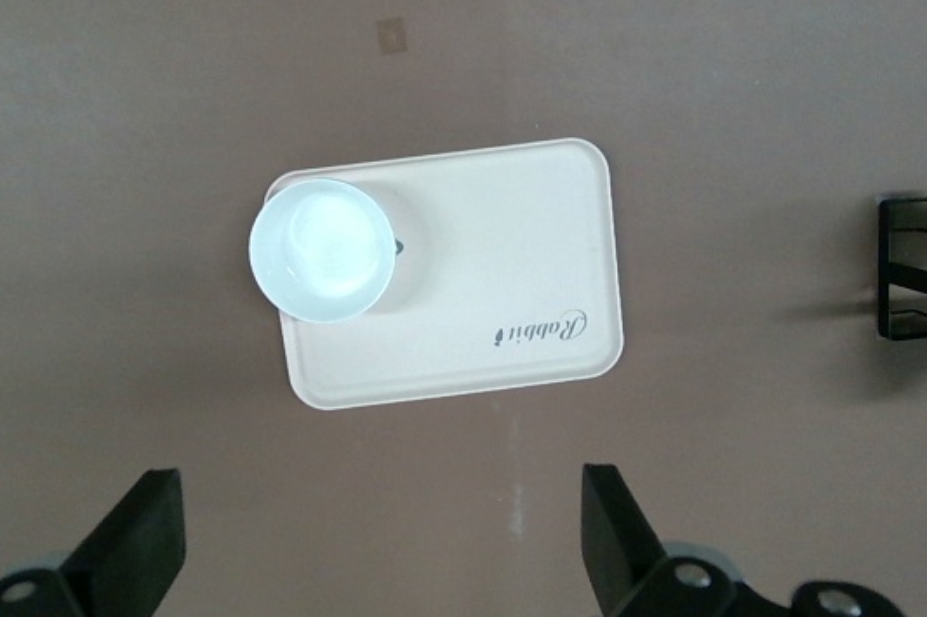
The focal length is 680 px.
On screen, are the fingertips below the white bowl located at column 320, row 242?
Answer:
Yes.
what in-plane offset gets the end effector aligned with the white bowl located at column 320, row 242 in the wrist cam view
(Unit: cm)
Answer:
Left: 8.4 cm, then up: 0.9 cm.
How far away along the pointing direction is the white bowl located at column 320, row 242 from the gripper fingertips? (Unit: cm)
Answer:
About 42.9 cm.
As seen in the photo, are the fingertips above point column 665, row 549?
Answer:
Yes.
